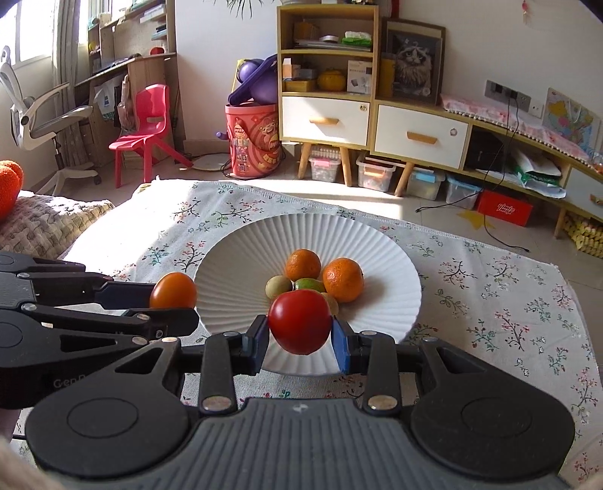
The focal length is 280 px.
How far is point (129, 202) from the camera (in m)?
0.433
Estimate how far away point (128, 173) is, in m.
1.427
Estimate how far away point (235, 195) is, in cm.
44.0
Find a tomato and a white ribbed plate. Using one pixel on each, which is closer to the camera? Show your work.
Tomato: pixel (300, 320), depth: about 13.1 cm
White ribbed plate: pixel (233, 274), depth: about 28.2 cm
Depths: 13.1 < 28.2
Closer: tomato
